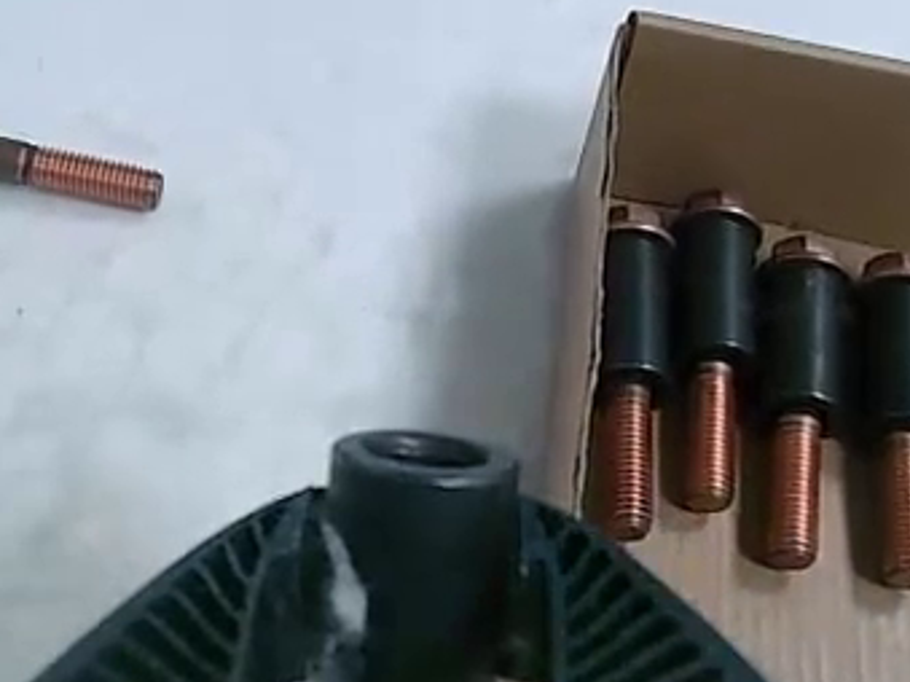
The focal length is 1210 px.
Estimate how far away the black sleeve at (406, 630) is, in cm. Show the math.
Actual span ≈ 1.9 cm
Endpoints: (323, 621), (499, 641)
Apparent span = √((499 - 323)² + (641 - 621)²) = 177 px
Depth = focal length × actual span / apparent span = 1210 × 1.9 / 177 = 13.0 cm
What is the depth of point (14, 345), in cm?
24.3
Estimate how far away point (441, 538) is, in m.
0.122
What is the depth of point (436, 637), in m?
0.123
